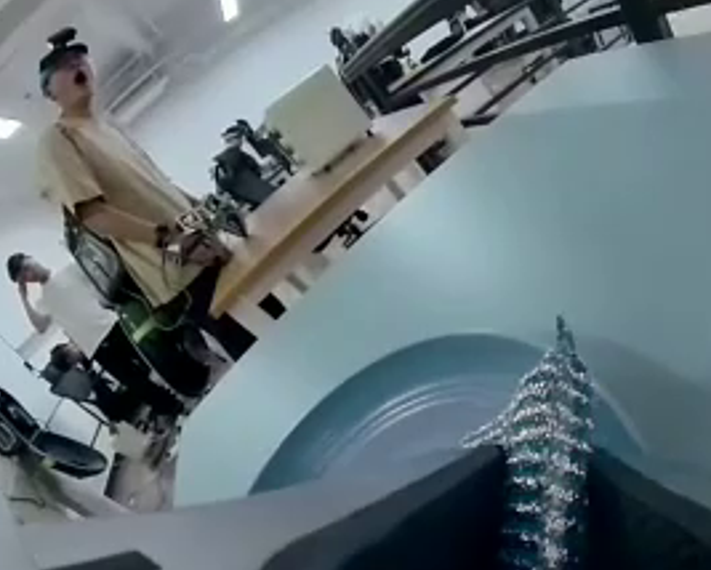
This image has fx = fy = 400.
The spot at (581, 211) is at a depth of 10.2 inches.
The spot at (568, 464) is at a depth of 3.2 inches.
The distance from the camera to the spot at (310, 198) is 47.0 inches.
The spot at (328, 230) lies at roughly 41.8 inches from the camera.
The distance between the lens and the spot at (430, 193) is 20.4 inches.
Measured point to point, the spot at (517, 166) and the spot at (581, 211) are 6.0 inches apart.
